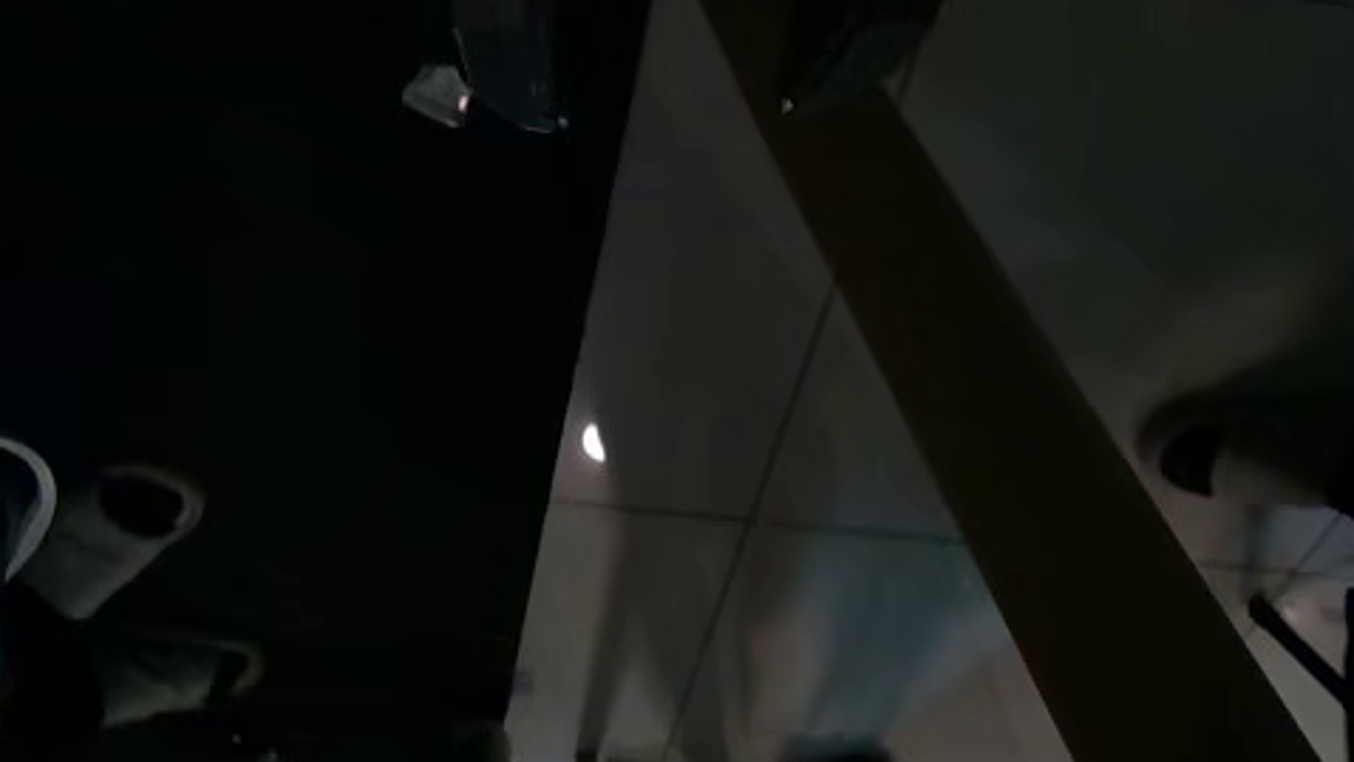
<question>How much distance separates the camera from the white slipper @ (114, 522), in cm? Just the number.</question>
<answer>100.3</answer>
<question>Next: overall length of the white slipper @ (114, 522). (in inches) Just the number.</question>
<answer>6.2</answer>
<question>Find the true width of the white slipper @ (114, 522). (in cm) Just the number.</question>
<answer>9.3</answer>
